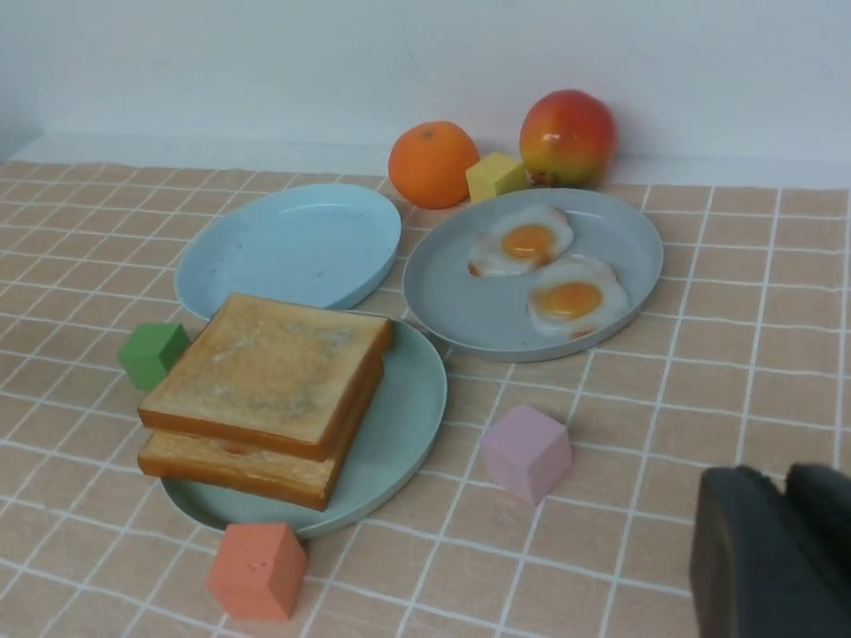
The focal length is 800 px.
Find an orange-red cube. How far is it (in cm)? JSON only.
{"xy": [257, 570], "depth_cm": 40.9}
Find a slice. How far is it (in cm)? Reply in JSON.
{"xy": [253, 391], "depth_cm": 47.8}
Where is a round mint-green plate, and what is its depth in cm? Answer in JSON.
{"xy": [395, 437], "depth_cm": 50.0}
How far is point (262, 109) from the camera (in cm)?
80.9
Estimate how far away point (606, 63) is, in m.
0.642
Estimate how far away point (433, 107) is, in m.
0.731
